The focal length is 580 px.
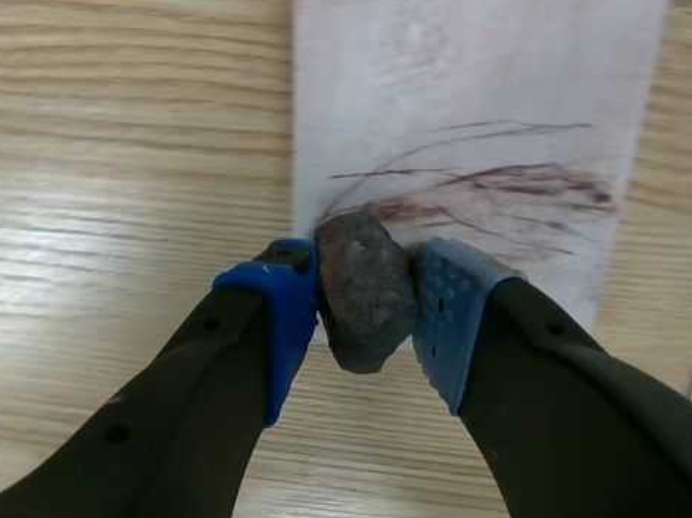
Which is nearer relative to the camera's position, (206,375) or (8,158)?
(206,375)

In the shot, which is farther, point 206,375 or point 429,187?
point 429,187

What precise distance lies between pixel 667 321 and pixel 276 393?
0.084 m

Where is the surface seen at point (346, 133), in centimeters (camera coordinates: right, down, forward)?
(0.0, -2.2, 10.2)

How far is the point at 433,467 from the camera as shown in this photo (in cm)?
14.8

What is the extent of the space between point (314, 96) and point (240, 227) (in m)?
0.039

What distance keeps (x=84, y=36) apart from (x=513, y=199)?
0.090 metres

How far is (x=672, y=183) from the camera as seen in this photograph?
11.5 cm

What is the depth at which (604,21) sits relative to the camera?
9.2cm

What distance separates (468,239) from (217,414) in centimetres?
5.4

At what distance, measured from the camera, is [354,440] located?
148 millimetres

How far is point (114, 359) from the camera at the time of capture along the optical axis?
0.145 m

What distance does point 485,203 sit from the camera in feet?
0.344

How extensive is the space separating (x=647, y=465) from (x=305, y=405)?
0.283ft

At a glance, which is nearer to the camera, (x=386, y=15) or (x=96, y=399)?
(x=386, y=15)

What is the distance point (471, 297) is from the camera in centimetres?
10.6

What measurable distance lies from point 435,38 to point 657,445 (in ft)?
0.220

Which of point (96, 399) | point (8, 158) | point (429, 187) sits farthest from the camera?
point (96, 399)

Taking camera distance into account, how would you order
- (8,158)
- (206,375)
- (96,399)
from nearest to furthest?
(206,375) < (8,158) < (96,399)

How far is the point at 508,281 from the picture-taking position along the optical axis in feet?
0.346

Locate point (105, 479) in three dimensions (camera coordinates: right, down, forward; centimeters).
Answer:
(-2.8, 2.6, 6.6)

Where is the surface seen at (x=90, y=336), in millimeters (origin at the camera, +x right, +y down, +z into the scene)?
(-65, 20, 143)

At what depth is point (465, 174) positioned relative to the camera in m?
0.103
